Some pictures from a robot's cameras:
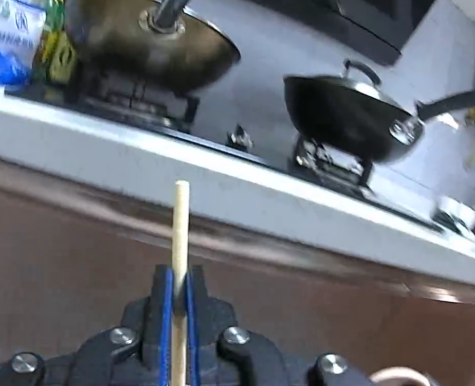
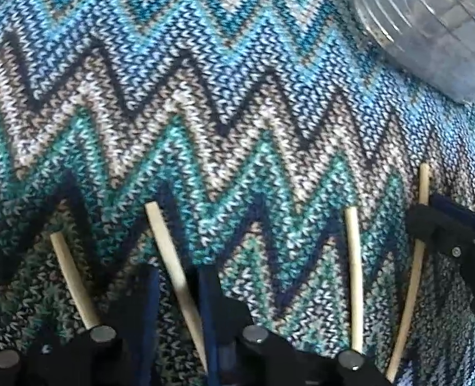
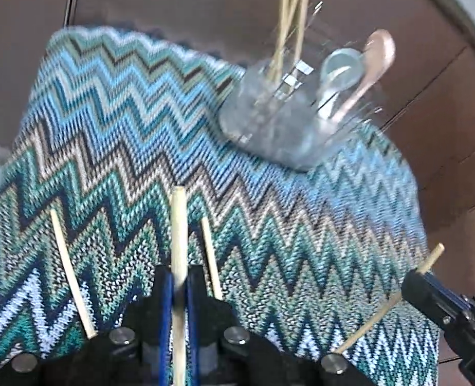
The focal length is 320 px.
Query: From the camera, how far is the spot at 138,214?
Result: 263 mm
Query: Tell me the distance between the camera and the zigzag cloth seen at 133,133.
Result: 299 mm
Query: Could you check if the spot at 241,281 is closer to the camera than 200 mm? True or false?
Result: False
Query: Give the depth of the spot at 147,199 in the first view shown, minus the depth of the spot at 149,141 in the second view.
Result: 130 mm
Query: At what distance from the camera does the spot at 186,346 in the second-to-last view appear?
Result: 123 mm
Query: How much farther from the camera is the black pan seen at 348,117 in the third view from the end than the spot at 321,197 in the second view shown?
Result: 375 mm
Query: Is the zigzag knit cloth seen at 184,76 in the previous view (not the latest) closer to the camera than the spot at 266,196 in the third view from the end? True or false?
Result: True
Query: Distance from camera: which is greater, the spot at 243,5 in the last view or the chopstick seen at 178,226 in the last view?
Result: The spot at 243,5 in the last view
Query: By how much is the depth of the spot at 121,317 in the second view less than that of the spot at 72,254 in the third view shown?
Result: 135 mm
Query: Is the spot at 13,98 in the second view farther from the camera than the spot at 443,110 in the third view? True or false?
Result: False
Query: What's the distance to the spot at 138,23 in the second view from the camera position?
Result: 128 mm
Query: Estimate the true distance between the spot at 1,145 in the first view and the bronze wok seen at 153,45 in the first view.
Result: 260 mm
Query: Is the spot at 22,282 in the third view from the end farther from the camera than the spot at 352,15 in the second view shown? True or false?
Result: True
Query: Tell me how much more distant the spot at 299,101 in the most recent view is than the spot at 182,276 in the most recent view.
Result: 178 mm
